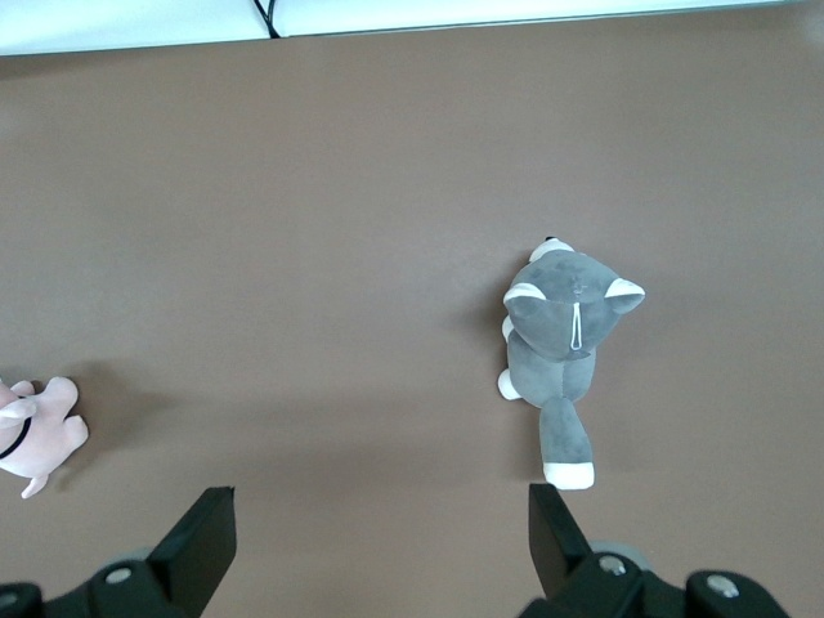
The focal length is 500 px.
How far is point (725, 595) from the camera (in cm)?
9.1
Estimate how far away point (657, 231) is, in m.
0.64
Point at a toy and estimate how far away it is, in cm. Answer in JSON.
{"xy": [39, 438], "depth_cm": 58.7}
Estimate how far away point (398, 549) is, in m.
0.64
